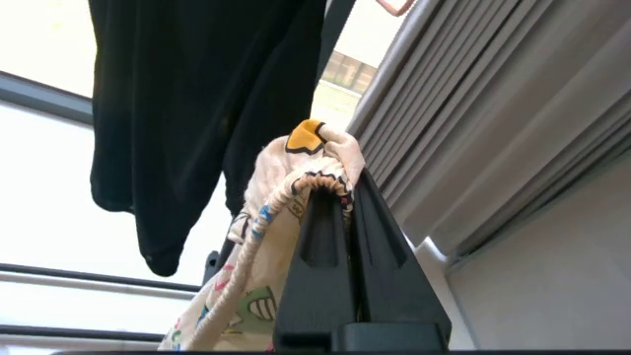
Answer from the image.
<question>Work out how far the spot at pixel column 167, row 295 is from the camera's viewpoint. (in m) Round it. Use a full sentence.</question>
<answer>The camera sees the spot at pixel column 167, row 295 at a depth of 1.15 m.</answer>
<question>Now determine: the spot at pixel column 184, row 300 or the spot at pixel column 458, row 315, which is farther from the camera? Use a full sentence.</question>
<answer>In terms of distance to the camera, between the spot at pixel column 184, row 300 and the spot at pixel column 458, row 315 the larger belongs to the spot at pixel column 458, row 315.</answer>
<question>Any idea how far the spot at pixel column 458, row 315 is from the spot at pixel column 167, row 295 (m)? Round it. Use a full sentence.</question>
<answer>In the real scene, the spot at pixel column 458, row 315 and the spot at pixel column 167, row 295 are separated by 1.45 m, point to point.</answer>
